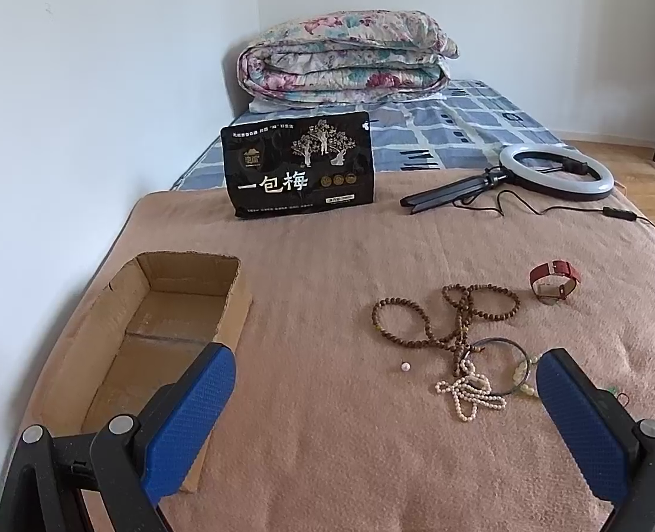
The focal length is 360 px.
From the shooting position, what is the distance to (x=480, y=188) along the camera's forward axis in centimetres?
57.3

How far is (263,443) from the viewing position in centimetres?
29.8

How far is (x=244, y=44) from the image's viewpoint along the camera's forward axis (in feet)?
4.020

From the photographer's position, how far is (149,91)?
672 millimetres

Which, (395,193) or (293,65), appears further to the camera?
(293,65)

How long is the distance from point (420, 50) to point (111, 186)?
38.65 inches

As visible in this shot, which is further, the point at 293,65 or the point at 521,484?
the point at 293,65

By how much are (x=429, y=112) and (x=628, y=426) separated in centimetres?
110.8

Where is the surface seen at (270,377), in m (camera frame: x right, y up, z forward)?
(-0.060, -0.112, 0.355)

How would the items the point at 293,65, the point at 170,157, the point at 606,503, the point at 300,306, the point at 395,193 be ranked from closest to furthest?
1. the point at 606,503
2. the point at 300,306
3. the point at 395,193
4. the point at 170,157
5. the point at 293,65

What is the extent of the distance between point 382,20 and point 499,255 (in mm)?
927

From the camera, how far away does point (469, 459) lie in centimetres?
25.7

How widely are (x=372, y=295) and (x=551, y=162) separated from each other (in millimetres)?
572

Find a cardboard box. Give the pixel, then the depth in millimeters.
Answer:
(169, 322), 415 millimeters

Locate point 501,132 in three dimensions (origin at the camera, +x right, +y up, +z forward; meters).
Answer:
(0.468, 0.366, 0.866)

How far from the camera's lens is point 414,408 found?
30.5 cm

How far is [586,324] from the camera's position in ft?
1.097

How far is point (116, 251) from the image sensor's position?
0.560 meters
